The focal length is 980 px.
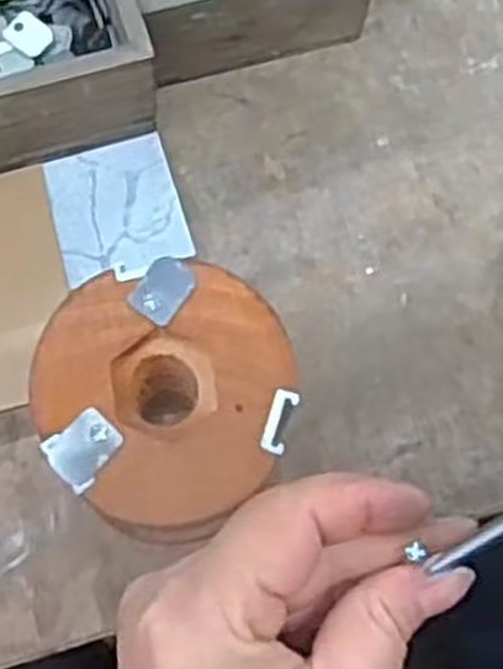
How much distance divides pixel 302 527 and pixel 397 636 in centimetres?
3.7

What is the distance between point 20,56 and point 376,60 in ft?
0.52

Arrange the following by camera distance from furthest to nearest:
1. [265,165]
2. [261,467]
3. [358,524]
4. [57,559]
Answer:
[265,165] > [57,559] > [261,467] > [358,524]

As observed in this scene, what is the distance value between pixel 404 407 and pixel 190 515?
0.442ft

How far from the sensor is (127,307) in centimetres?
29.8

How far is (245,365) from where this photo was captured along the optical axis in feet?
0.97

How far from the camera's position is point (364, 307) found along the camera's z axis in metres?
0.41

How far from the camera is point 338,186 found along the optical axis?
16.45 inches

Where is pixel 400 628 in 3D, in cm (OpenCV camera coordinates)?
(3.5, 6.9, 24.9)

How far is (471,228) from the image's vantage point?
0.41 metres

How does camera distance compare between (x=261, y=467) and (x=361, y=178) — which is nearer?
(x=261, y=467)

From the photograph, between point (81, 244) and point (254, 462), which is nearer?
point (254, 462)

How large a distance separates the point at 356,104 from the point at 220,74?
63 millimetres

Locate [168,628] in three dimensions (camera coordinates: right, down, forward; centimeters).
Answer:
(-1.8, 6.3, 22.4)

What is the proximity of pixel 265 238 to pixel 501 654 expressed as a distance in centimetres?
17.8

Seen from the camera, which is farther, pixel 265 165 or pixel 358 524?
pixel 265 165

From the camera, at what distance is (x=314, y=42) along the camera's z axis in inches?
16.53

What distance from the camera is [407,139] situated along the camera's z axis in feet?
1.39

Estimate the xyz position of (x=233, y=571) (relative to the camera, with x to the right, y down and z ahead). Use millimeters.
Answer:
(-4, 52, 230)

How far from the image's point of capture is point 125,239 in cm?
39.5

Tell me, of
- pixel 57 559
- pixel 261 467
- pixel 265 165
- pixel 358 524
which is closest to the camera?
pixel 358 524

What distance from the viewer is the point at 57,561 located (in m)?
0.38

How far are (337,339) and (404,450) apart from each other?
1.95 inches
